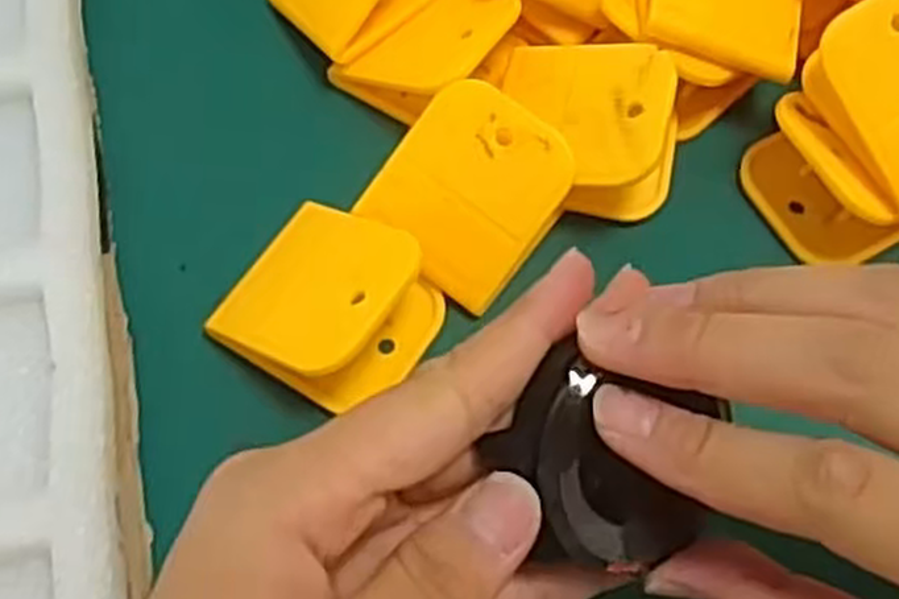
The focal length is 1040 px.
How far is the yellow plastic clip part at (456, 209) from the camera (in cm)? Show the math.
Endpoints: (540, 118), (422, 273)
True span ≈ 5.5 cm
Apparent span = √((540 - 422)² + (273 - 118)²) = 195 px
Distance from the camera = focal length · true span / apparent span = 1040 · 5.5 / 195 = 29.3 cm
